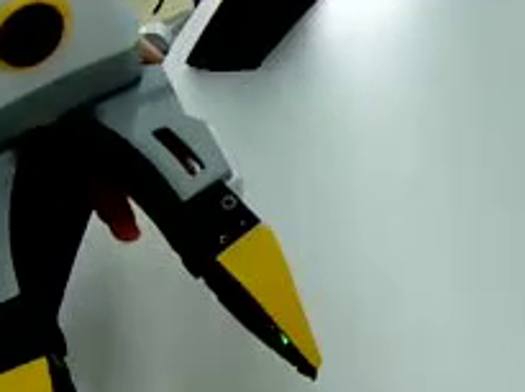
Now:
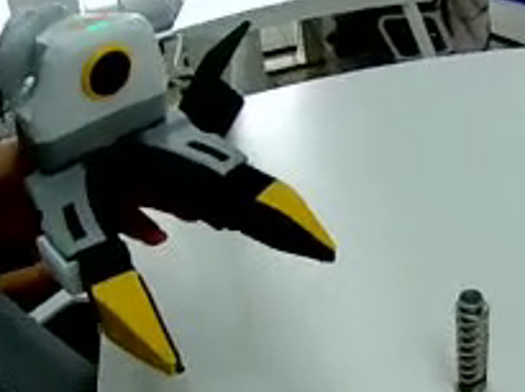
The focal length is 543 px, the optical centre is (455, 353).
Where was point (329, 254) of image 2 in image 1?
[303, 359]
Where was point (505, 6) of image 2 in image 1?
out of view
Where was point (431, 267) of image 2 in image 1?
[476, 321]
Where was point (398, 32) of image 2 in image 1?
out of view
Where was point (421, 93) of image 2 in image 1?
out of view
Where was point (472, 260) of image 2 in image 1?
out of view
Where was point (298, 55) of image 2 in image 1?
out of view
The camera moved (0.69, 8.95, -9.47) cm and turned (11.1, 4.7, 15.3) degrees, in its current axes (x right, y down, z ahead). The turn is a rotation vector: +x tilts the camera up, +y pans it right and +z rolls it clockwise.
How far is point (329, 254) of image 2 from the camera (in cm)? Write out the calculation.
In image 1: (303, 359)
Lens distortion: small
Without the rotation = (303, 359) rotated by (-11.1, -4.7, -15.3) degrees = (271, 515)
Disparity in y = 515 − 254 = 261 px
Pixels from centre = 515 − 353 = 162 px
Depth = (focal length × move down − pixels from centre × move ahead) ÷ disparity = (543 × 8.95 − 162 × (-9.47)) ÷ 261 = (4859.85 − (-1534.14)) ÷ 261 = 6393.99 ÷ 261 = 24.5 cm
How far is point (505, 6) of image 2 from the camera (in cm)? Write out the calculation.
In image 1: out of view, so can't triangulate
Depth ≈ 343.6 cm
